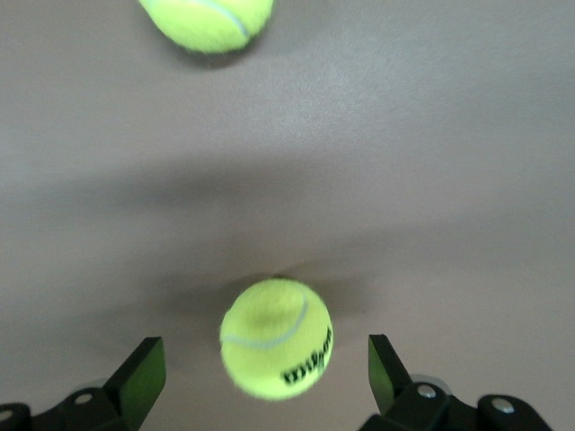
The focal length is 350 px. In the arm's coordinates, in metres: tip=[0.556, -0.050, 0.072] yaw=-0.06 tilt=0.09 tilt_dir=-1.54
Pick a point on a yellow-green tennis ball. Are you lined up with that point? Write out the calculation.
Yellow-green tennis ball: at (276, 332)
Where the gripper would land: (269, 306)
Error right in the picture ≈ 0.004 m
Error up in the picture ≈ -0.010 m
Picture right, in the arm's axes = (cos(yaw), sin(yaw)) = (cos(-0.06), sin(-0.06)) = (0.998, -0.060)
Picture up, in the arm's axes = (-sin(yaw), cos(yaw)) = (0.060, 0.998)
Move = error right · picture right + error up · picture up = 0.004 · (0.998, -0.060) + (-0.010) · (0.060, 0.998) = (0.003, -0.010) m
Target = tip + move = (0.556, -0.050) + (0.003, -0.010) = (0.559, -0.060) m
Distance to move = √(0.003² + (-0.010)²) = 0.010 m
Lined up (within 0.02 m)? 0.010 < 0.02, so yes
